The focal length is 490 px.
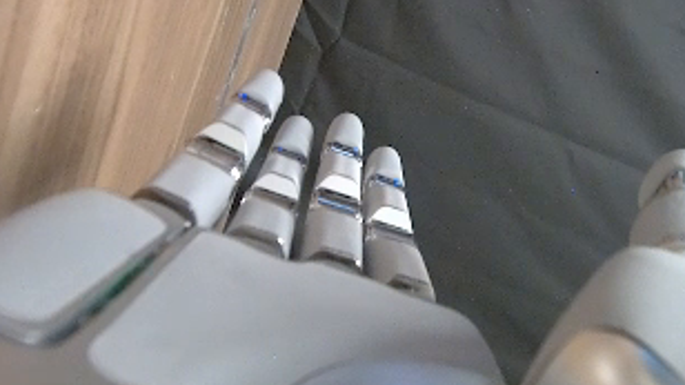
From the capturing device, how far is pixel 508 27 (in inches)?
25.70

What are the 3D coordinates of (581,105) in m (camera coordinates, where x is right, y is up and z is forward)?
(0.350, 0.117, 0.679)

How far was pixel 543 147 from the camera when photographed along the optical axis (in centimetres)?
69.4

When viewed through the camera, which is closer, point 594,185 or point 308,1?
point 308,1

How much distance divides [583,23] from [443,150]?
25.9 cm

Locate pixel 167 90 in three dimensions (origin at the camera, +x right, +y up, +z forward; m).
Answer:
(-0.097, 0.055, 0.287)

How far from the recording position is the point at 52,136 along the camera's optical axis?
19.2 cm

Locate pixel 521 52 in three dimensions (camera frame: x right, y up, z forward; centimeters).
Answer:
(25.5, 18.4, 66.1)

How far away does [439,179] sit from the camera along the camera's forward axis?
70.6cm

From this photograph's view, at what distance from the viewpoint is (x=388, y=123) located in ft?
2.255

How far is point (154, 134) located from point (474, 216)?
52.6 centimetres

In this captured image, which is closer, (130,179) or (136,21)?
(136,21)

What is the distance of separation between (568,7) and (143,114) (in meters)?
0.601

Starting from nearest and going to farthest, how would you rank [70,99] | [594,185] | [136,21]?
[70,99]
[136,21]
[594,185]

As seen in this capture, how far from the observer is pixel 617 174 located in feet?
2.308

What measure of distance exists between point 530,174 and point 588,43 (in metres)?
0.192

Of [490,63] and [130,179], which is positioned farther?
[490,63]

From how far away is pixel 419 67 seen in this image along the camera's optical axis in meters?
0.667

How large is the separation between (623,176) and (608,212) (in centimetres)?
5.5

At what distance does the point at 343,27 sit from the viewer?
65.5cm

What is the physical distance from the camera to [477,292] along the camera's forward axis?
74.8 cm

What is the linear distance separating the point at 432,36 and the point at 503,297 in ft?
1.240

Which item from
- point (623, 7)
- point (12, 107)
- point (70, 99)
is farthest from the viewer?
point (623, 7)
